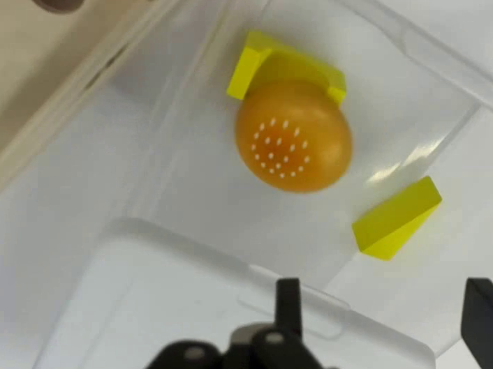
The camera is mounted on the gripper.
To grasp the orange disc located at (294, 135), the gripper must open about 7 cm.
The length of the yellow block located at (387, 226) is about 7 cm.
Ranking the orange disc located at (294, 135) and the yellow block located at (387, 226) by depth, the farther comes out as the yellow block.
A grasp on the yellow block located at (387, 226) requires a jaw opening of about 3 cm.
